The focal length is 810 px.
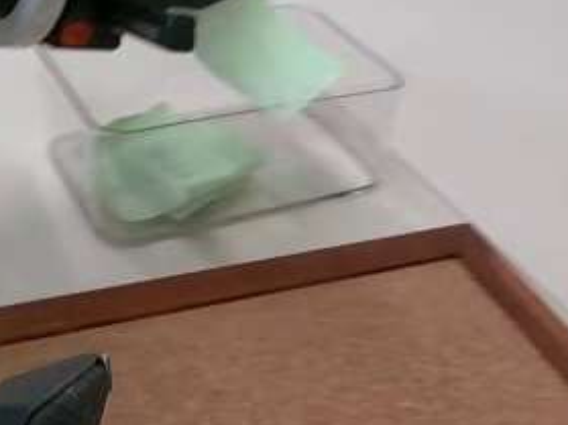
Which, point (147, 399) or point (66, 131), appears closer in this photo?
point (147, 399)

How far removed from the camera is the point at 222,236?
353 mm

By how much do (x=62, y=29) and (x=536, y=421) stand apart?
0.715ft

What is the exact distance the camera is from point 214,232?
355 mm

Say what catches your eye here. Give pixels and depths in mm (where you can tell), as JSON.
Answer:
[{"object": "clear box", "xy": [353, 68]}, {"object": "green note", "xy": [265, 39], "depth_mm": 339}]

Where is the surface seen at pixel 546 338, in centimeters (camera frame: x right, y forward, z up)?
(9.9, 30.0, -4.8)

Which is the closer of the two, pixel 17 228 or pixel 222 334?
pixel 222 334

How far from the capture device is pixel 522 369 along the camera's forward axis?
28.7 cm

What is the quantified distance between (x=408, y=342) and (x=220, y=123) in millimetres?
154

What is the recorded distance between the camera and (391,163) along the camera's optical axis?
0.420 m

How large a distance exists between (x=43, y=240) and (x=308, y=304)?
11.9 centimetres

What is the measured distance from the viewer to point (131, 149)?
0.378m

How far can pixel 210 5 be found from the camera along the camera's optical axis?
325 millimetres

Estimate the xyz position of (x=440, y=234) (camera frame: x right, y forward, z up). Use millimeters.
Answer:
(67, 349, -10)

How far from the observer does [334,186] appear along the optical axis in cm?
39.4

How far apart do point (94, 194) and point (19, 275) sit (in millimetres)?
62

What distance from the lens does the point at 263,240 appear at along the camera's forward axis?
354mm

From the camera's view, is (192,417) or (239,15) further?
(239,15)
